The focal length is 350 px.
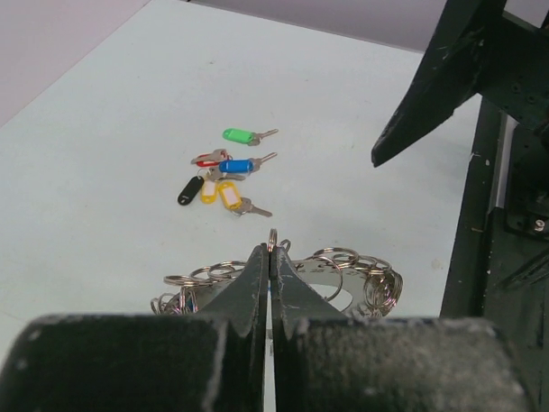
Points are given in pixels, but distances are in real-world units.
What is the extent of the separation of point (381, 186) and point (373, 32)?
41.4 centimetres

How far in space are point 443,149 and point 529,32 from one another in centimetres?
37.6

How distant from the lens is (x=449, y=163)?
509mm

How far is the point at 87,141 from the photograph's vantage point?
53.7 centimetres

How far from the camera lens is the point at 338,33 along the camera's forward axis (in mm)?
762

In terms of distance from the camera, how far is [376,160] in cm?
20.7

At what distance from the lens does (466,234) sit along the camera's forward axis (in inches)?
17.81

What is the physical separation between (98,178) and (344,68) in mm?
447

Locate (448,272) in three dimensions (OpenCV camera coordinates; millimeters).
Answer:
(209, 80, 421)

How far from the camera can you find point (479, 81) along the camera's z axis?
0.207m

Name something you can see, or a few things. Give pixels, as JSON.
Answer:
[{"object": "keyring", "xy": [365, 270]}]

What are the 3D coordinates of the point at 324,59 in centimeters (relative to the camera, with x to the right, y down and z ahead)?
(9.2, -26.7, 64.5)

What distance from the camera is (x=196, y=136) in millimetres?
542

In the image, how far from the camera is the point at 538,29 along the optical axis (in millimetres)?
168

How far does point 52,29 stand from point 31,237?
361 millimetres

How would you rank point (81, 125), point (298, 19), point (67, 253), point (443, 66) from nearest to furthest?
1. point (443, 66)
2. point (67, 253)
3. point (81, 125)
4. point (298, 19)

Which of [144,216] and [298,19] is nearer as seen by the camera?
[144,216]

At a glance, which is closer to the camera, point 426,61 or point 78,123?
point 426,61
